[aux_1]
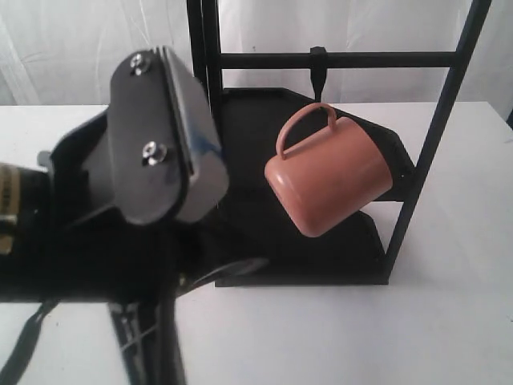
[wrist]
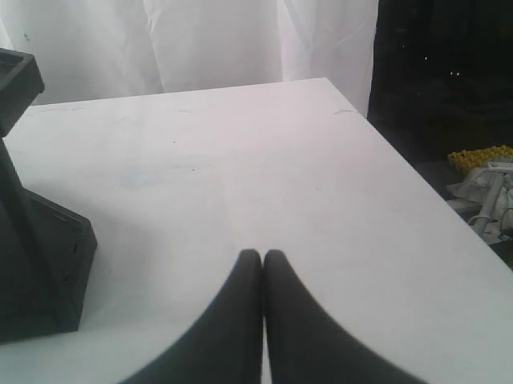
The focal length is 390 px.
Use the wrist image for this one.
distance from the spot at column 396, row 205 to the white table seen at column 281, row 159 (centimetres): 15.0
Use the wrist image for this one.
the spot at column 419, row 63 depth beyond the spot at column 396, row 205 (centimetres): 121.8
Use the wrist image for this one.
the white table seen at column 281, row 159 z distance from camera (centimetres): 49.0
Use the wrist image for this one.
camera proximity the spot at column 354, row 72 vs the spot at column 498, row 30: spot at column 354, row 72
